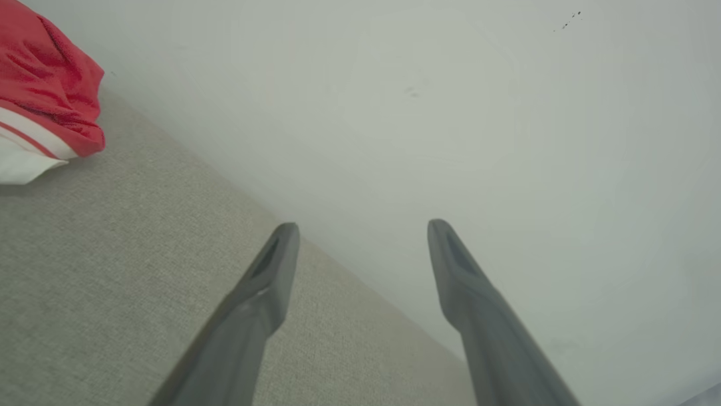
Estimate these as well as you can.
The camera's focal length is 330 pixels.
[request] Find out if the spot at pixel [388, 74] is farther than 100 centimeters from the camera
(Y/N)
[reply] N.
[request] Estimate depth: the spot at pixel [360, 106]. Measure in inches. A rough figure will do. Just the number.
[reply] 22
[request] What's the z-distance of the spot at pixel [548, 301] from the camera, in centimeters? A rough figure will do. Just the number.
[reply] 74
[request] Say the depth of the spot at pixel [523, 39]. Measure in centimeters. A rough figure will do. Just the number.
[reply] 52
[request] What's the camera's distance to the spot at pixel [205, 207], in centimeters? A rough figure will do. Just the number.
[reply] 36
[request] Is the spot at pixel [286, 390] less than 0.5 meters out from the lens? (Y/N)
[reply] Y.
